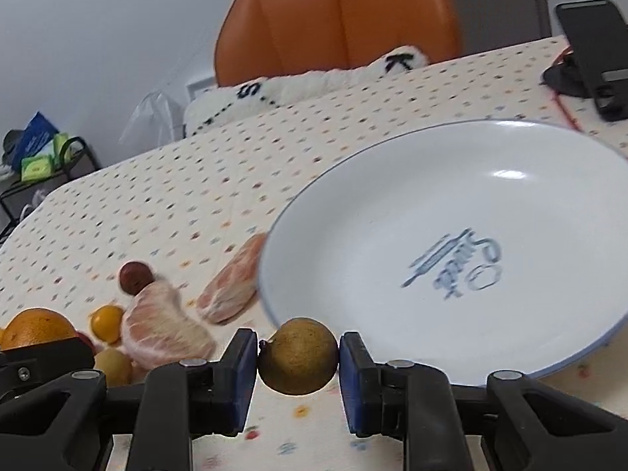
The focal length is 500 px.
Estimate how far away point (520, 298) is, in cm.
22.6
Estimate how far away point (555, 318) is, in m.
0.21
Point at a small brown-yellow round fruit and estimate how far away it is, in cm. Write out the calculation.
Position in the image: (299, 358)
Endpoints: (276, 390), (325, 327)
Apparent size = √((325 − 276)² + (390 − 327)²) = 80 px
Physical size ≈ 2.3 cm
Depth = focal length × physical size ÷ apparent size = 500 × 2.3 ÷ 80 = 14.4 cm
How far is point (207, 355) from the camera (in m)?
0.27
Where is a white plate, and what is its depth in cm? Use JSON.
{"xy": [472, 250], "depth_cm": 26.6}
